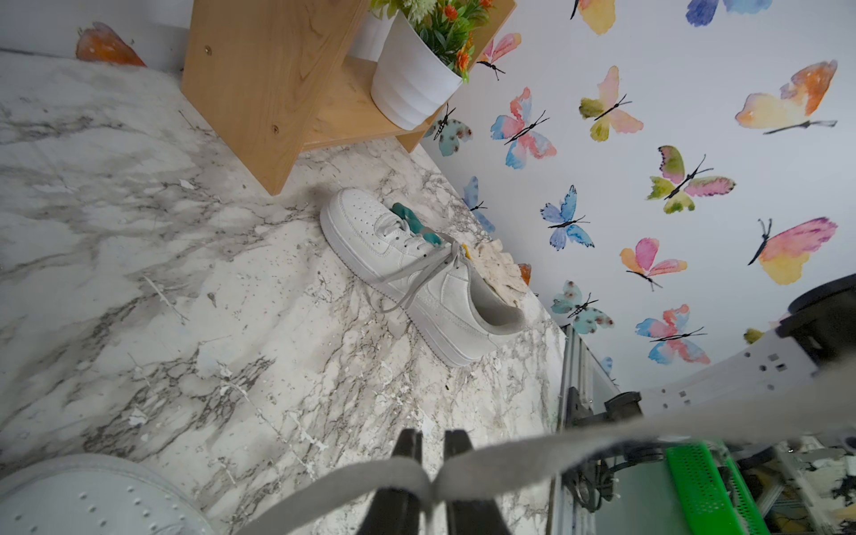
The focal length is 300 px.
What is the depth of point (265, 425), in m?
0.245
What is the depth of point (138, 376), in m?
0.209
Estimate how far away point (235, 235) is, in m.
0.306
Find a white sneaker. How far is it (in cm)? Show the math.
Position in the image: (426, 275)
Edge pixels: (341, 190), (490, 352)
Apparent span = √((490 - 341)² + (352 - 190)²) = 220 px
True span ≈ 26.5 cm
Depth = focal length · true span / apparent span = 300 · 26.5 / 220 = 36.1 cm
